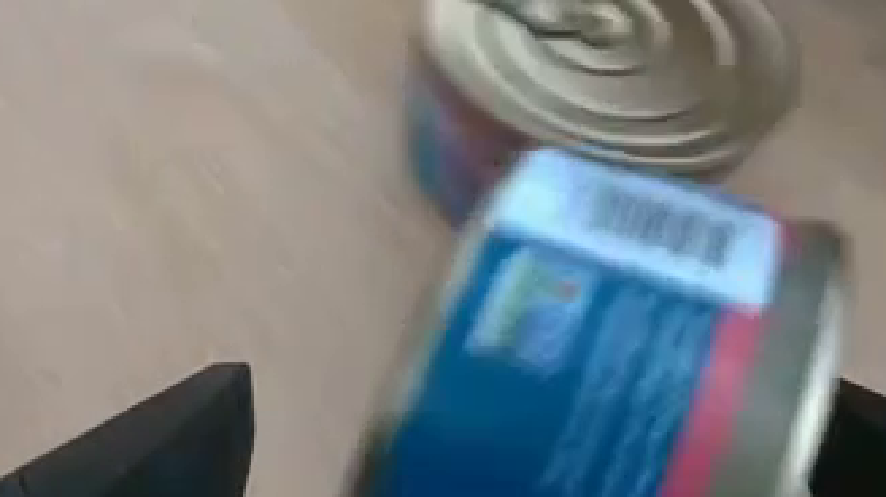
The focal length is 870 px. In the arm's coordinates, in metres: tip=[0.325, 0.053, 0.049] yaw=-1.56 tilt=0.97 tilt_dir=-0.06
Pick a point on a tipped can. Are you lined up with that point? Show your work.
Tipped can: at (601, 438)
Going straight down, the gripper lands at: (538, 402)
Error right in the picture ≈ 0.004 m
Error up in the picture ≈ -0.010 m
Picture right, in the arm's axes = (cos(yaw), sin(yaw)) = (cos(-1.56), sin(-1.56)) = (0.011, -1.000)
Picture up, in the arm's axes = (-sin(yaw), cos(yaw)) = (1.000, 0.011)
Move = error right × picture right + error up × picture up = 0.004 × (0.011, -1.000) + (-0.010) × (1.000, 0.011) = (-0.010, -0.004) m
New position = tip + move = (0.325, 0.053) + (-0.010, -0.004) = (0.315, 0.049) m
Distance to move = √((-0.010)² + (-0.004)²) = 0.011 m
Lined up (within 0.02 m)? 0.011 < 0.02, so yes
